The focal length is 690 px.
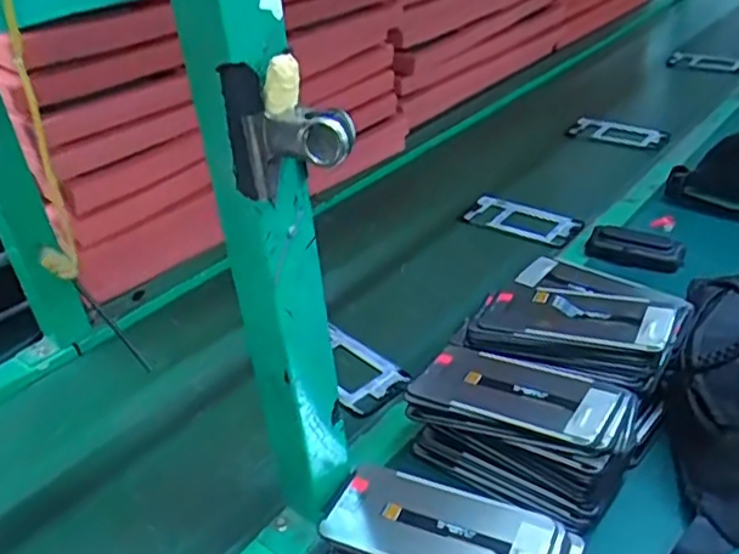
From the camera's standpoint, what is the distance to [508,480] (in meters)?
0.554

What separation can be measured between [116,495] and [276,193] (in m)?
0.381

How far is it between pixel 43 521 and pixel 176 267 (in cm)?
32.7

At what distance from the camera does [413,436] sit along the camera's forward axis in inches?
24.06

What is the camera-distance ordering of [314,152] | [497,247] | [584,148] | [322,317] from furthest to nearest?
1. [584,148]
2. [497,247]
3. [322,317]
4. [314,152]

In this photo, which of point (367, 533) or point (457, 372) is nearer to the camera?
point (367, 533)

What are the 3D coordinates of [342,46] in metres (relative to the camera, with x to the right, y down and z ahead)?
(-0.043, -0.360, 1.083)

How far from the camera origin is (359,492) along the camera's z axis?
535mm

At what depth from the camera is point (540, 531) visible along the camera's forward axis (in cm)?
47.3

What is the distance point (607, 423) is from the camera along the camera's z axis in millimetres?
496

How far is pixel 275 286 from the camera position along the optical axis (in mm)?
420

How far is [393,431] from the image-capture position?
2.062 feet

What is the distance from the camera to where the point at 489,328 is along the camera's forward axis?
2.006 ft

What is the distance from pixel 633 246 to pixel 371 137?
1.623 feet

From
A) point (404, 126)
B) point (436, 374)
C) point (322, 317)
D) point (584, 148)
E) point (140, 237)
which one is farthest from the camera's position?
point (584, 148)

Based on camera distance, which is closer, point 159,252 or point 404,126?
point 159,252

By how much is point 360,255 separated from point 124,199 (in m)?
0.383

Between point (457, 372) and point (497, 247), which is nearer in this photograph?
point (457, 372)

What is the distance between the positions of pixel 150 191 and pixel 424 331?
367mm

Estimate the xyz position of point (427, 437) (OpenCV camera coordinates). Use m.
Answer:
(0.050, 0.140, 0.601)

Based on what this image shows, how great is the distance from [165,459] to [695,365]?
1.550 feet

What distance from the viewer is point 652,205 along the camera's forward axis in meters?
0.953

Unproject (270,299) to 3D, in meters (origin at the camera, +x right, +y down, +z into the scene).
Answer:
(-0.061, 0.014, 0.427)
